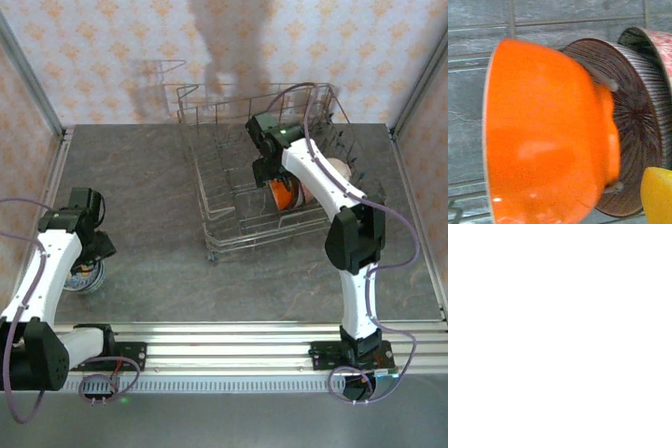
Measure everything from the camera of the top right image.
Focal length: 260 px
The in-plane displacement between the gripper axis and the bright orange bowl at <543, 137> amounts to 0.001 m to the right and 0.007 m up.
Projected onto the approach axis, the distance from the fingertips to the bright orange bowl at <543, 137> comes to 0.016 m.
